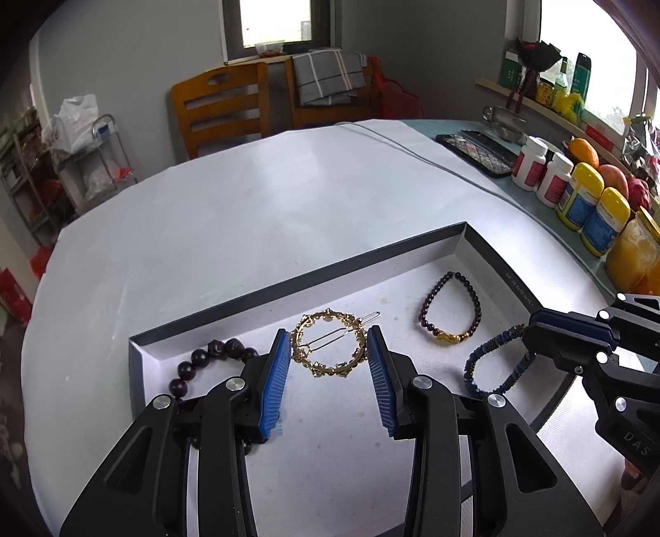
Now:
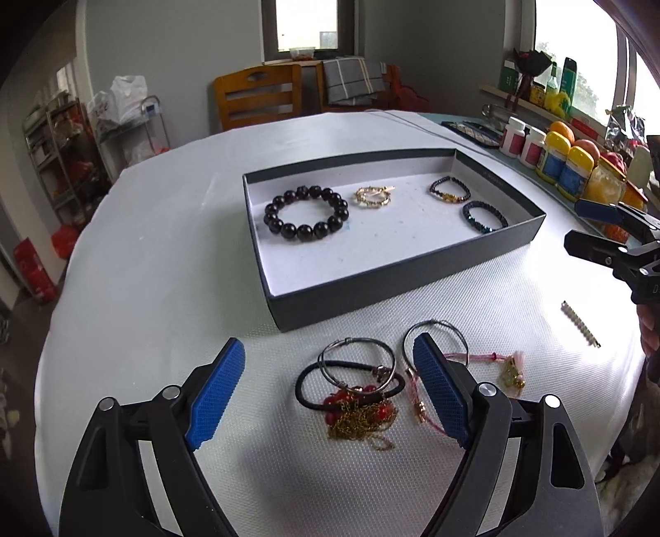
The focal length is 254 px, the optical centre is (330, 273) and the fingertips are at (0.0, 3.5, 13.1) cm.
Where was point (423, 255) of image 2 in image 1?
out of view
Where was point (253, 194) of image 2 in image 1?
[153, 350]
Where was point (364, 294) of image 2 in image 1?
out of view
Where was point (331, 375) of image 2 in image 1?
out of view
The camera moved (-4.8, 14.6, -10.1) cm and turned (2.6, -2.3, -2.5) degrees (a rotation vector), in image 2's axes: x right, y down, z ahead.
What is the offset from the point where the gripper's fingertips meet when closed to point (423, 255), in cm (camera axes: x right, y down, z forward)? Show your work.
Match in image 1: out of view, so can't triangulate
Depth by eye ≈ 15.6 cm
Right of the camera ≈ 6.0 cm
Down from the camera ≈ -1.1 cm
Offset = (right, down, depth) − fingertips = (6.0, -1.1, 15.6) − (0.0, 3.5, 13.1) = (6.0, -4.6, 2.5) cm
Would closing now pinch that exact spot? no
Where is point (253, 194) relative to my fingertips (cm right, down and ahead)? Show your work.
Match in image 1: (153, 350)
Lens distortion: too large to triangulate
Depth by eye ≈ 25.7 cm
Right of the camera ≈ -8.2 cm
Down from the camera ≈ -8.5 cm
Offset = (right, down, depth) − fingertips = (-8.2, -8.5, 25.7) − (0.0, 3.5, 13.1) = (-8.2, -12.0, 12.6) cm
Would closing now pinch that exact spot? no
